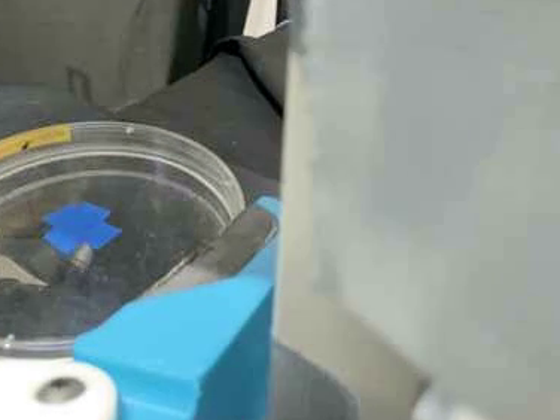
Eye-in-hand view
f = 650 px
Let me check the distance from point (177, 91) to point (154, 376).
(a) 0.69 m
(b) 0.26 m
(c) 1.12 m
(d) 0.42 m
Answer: a
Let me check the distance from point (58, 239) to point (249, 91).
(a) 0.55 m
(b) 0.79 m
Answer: a
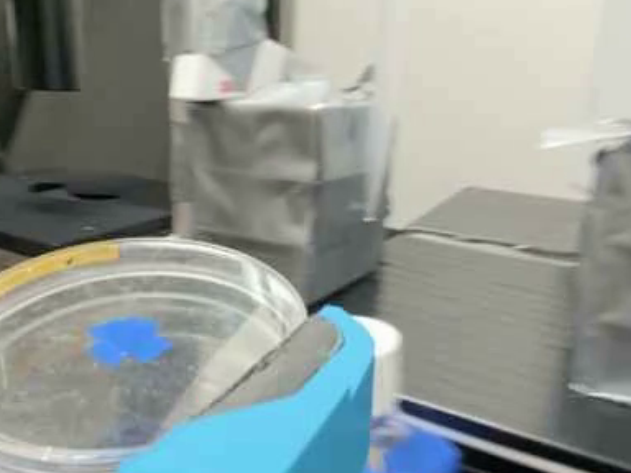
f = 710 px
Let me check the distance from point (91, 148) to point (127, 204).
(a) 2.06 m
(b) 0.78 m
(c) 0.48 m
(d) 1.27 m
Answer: b
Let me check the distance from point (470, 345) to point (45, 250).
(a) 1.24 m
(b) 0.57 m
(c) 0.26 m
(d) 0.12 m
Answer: c
